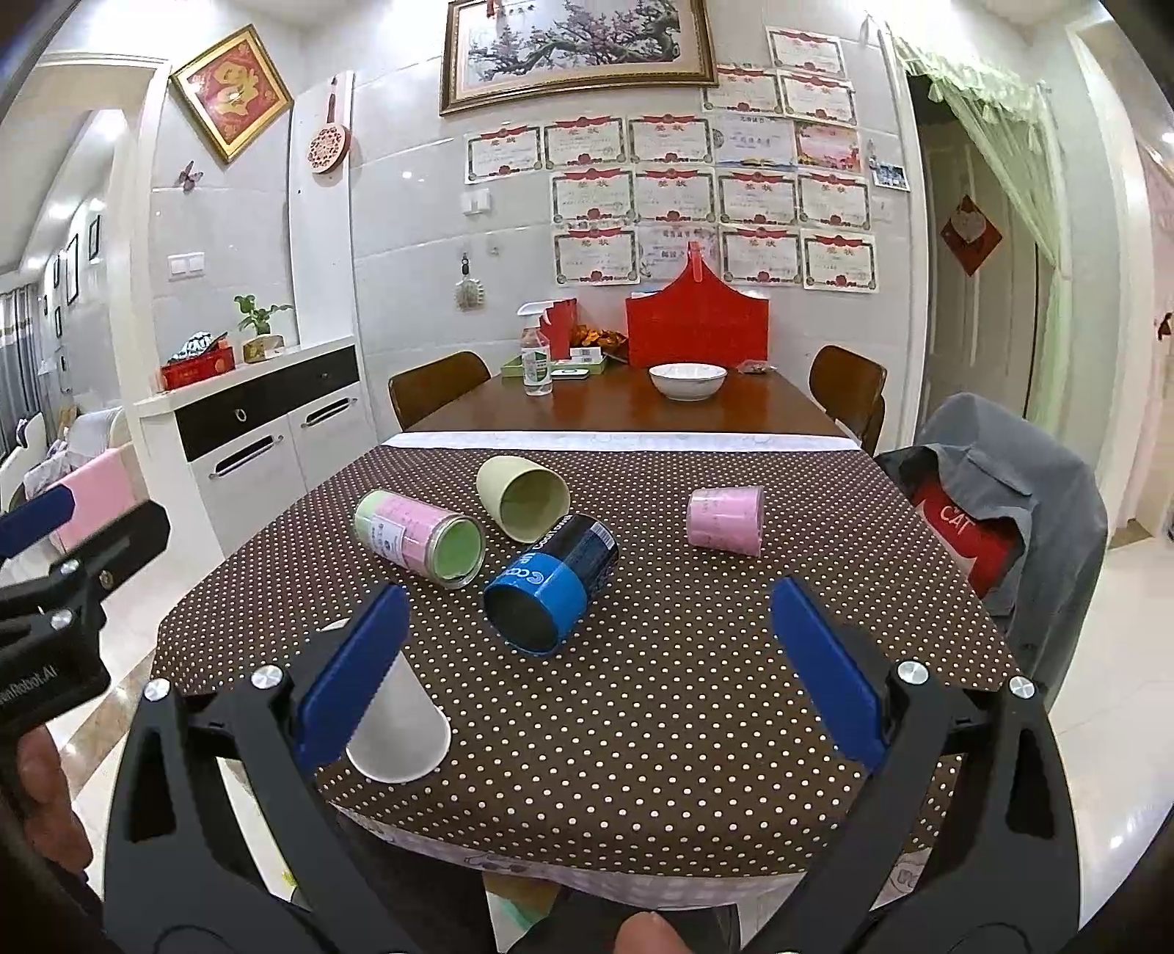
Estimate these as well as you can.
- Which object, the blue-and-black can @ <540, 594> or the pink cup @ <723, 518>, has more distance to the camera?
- I think the pink cup.
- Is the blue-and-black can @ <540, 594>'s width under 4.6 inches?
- yes
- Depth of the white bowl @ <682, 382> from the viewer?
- Looks like 36 inches.
